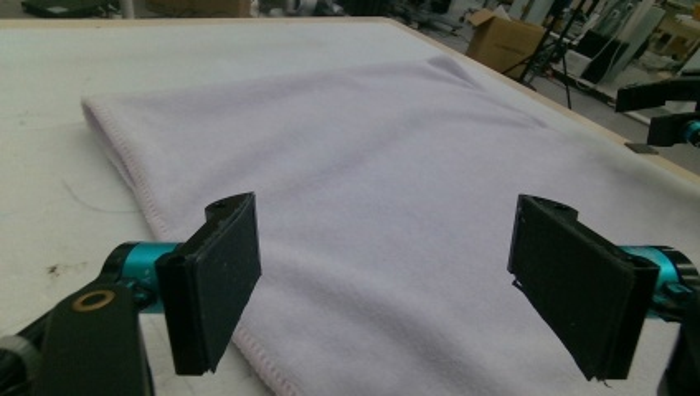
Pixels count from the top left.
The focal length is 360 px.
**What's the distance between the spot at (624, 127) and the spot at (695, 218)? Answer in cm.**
About 276.0 cm, straight-line.

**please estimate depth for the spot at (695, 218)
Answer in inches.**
12.3 in or so.

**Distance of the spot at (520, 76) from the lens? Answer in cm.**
258.4 cm, roughly.

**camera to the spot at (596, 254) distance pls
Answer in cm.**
It's roughly 7.0 cm from the lens.

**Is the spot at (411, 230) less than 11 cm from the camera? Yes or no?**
No.

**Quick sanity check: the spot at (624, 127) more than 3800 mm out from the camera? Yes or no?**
No.

